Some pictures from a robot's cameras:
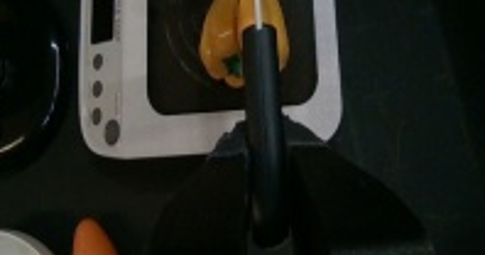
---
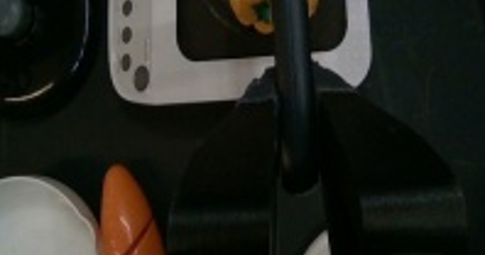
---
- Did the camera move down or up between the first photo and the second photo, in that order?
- Down
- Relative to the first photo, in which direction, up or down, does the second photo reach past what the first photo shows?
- Down
